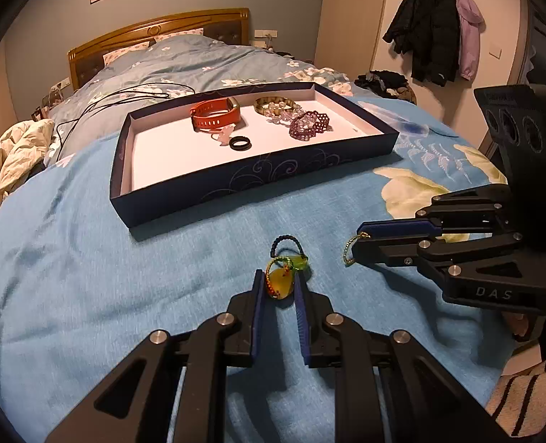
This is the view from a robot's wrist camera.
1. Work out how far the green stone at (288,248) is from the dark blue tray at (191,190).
81 millimeters
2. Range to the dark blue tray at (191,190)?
153 millimeters
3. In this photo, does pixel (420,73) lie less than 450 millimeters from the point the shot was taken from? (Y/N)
N
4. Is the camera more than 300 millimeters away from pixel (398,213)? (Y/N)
N
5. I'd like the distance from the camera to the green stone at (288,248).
146 millimeters
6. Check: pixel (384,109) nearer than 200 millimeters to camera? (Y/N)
N
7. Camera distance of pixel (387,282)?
132 millimeters
